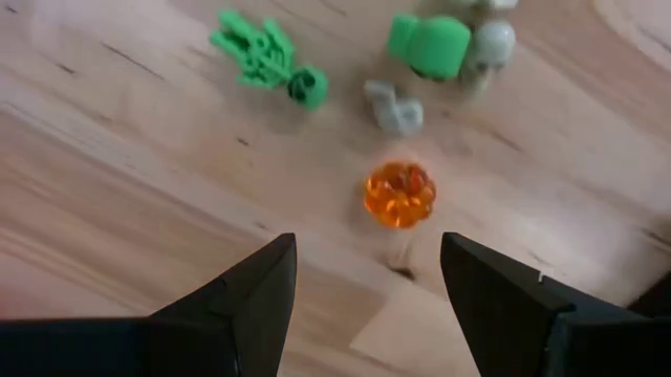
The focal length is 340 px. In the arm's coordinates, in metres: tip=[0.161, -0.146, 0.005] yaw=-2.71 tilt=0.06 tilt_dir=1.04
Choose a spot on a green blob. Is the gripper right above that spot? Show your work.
Green blob: at (428, 41)
Spot straight below the gripper: (373, 222)
Error right in the image ≈ 0.008 m
Error up in the image ≈ 0.061 m
Image right, in the arm's axes = (cos(yaw), sin(yaw)) = (cos(-2.71), sin(-2.71)) = (-0.908, -0.418)
Image up, in the arm's axes = (-sin(yaw), cos(yaw)) = (0.418, -0.908)
Move = error right × image right + error up × image up = 0.008 × (-0.908, -0.418) + 0.061 × (0.418, -0.908) = (0.018, -0.059) m
New position = tip + move = (0.161, -0.146) + (0.018, -0.059) = (0.179, -0.205) m
Length of the move = √(0.018² + (-0.059)²) = 0.062 m
Lined up (within 0.02 m)? 0.062 ≥ 0.02, so no
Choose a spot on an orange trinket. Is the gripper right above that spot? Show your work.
Orange trinket: at (398, 195)
Spot straight below the gripper: (373, 222)
Error right in the image ≈ 0.007 m
Error up in the image ≈ 0.015 m
Image right, in the arm's axes = (cos(yaw), sin(yaw)) = (cos(-2.71), sin(-2.71)) = (-0.908, -0.418)
Image up, in the arm's axes = (-sin(yaw), cos(yaw)) = (0.418, -0.908)
Move = error right × image right + error up × image up = 0.007 × (-0.908, -0.418) + 0.015 × (0.418, -0.908) = (0.000, -0.017) m
New position = tip + move = (0.161, -0.146) + (0.000, -0.017) = (0.161, -0.163) m
Length of the move = √(0.000² + (-0.017)²) = 0.017 m
Lined up (within 0.02 m)? 0.017 < 0.02, so yes
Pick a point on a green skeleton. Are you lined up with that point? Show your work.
Green skeleton: at (265, 52)
Spot straight below the gripper: (373, 222)
Error right in the image ≈ -0.033 m
Error up in the image ≈ 0.058 m
Image right, in the arm's axes = (cos(yaw), sin(yaw)) = (cos(-2.71), sin(-2.71)) = (-0.908, -0.418)
Image up, in the arm's axes = (-sin(yaw), cos(yaw)) = (0.418, -0.908)
Move = error right × image right + error up × image up = -0.033 × (-0.908, -0.418) + 0.058 × (0.418, -0.908) = (0.054, -0.039) m
New position = tip + move = (0.161, -0.146) + (0.054, -0.039) = (0.215, -0.185) m
Length of the move = √(0.054² + (-0.039)²) = 0.067 m
Lined up (within 0.02 m)? 0.067 ≥ 0.02, so no
